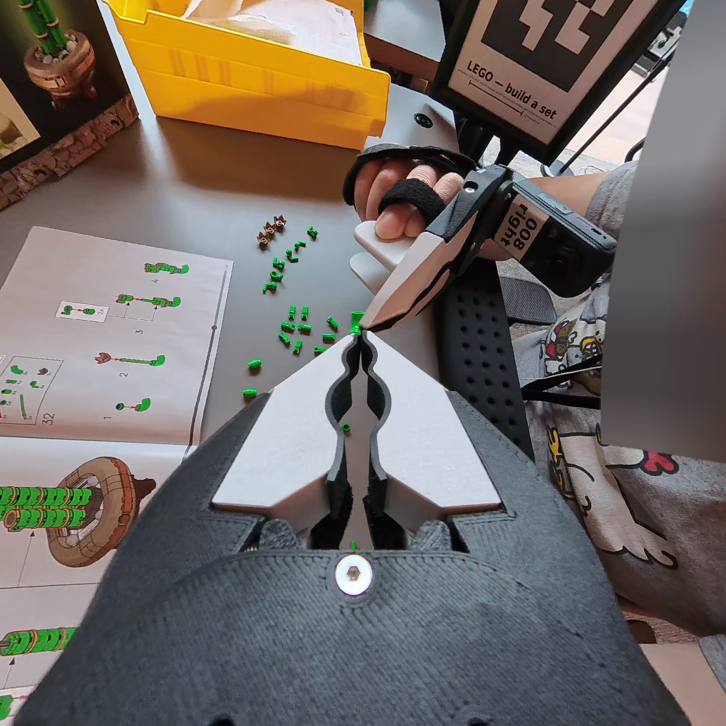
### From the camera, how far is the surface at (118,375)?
259 mm

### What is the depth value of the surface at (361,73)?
351 mm

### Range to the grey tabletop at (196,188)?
350 mm

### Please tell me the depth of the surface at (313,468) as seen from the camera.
72 mm

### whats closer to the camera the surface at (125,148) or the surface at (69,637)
The surface at (69,637)

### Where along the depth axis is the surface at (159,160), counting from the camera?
350 mm

